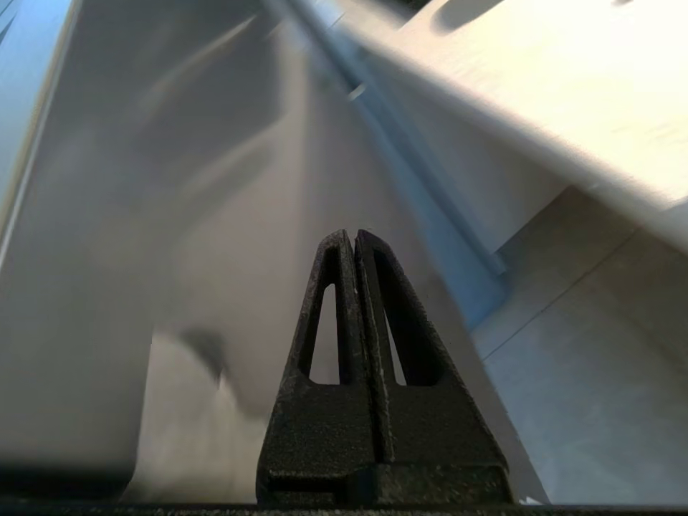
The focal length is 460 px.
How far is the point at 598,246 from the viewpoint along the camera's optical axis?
1.07 m

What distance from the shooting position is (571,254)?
1092 mm

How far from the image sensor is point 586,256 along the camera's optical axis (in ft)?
3.52

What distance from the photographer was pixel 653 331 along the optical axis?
0.95 meters

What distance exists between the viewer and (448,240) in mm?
995

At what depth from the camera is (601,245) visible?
106.4 cm

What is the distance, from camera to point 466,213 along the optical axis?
3.280 feet

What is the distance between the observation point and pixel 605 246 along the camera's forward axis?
1059 mm

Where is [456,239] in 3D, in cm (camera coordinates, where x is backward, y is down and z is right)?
(-100.7, -3.9, 23.9)

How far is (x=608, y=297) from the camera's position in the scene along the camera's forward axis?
102.0cm
